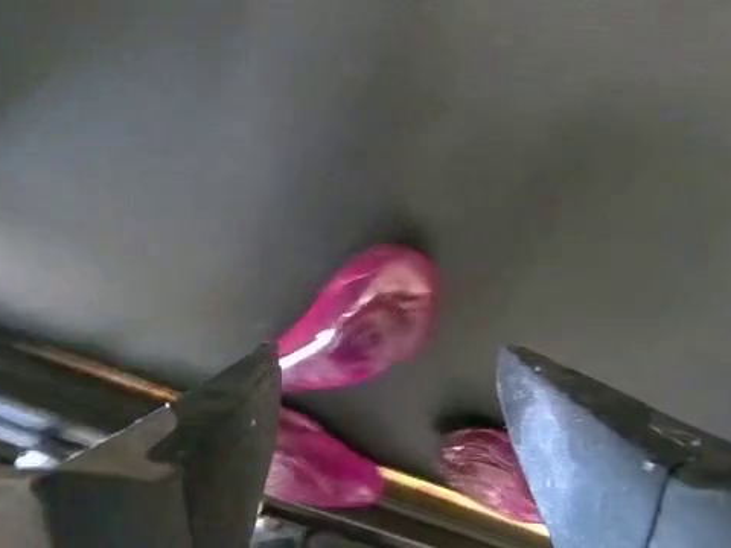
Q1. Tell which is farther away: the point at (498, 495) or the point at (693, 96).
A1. The point at (498, 495).

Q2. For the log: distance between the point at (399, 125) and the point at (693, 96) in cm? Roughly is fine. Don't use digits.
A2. Six centimetres.

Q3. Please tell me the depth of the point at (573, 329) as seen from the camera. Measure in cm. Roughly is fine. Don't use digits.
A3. Fifteen centimetres.

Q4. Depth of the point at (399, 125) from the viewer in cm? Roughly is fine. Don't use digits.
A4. Twelve centimetres.

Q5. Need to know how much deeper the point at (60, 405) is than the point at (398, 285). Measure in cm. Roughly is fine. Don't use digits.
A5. Four centimetres.

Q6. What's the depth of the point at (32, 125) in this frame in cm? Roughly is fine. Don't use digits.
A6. Twelve centimetres.

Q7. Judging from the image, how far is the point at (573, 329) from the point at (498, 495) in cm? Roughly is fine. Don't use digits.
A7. Seven centimetres.

